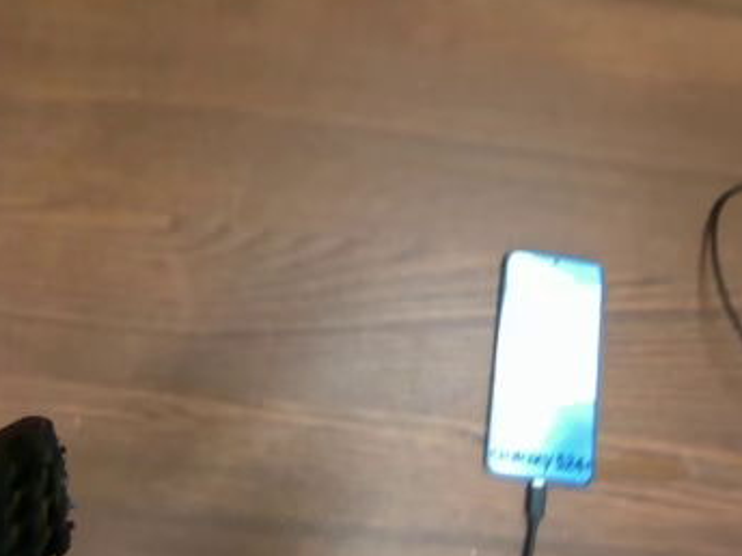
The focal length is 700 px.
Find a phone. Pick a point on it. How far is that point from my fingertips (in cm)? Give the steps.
Where the fingertips would meet: at (395, 456), depth ≈ 9.5 cm
Phone: at (546, 356), depth ≈ 50.2 cm
Forward = object depth − fingertip depth = 50.2 − 9.5 = 40.7 cm
Right of the fingertips ≈ 10.4 cm
Down from the fingertips ≈ 7.2 cm
Distance = √(forward² + right² + down²) = √(40.7² + 10.4² + 7.2²) = 42.6 cm
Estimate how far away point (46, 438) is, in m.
0.089
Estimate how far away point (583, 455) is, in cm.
48.4
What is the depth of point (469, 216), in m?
0.535
